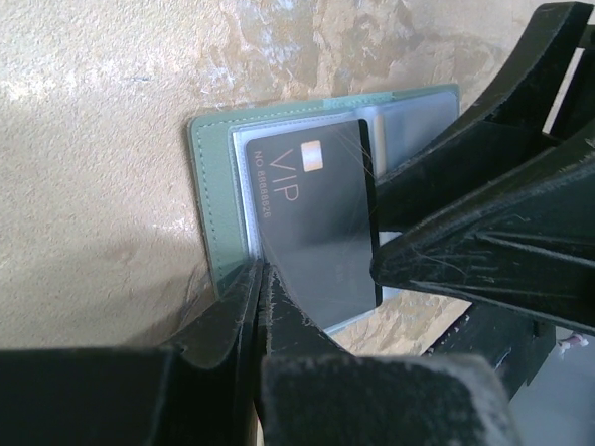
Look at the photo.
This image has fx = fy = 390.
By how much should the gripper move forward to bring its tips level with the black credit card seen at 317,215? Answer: 2.0 cm
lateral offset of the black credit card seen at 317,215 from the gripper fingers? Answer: Right 2.2 cm
